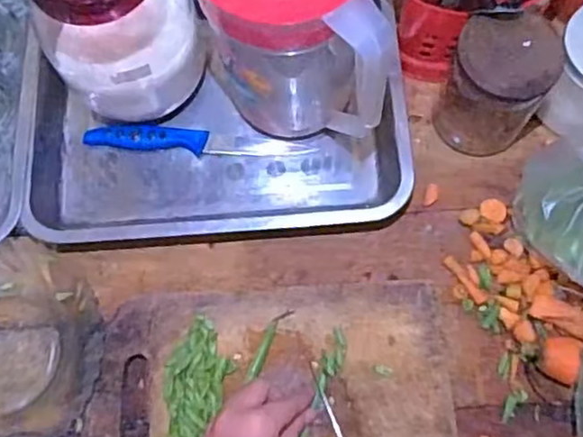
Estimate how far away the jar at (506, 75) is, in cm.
57.0
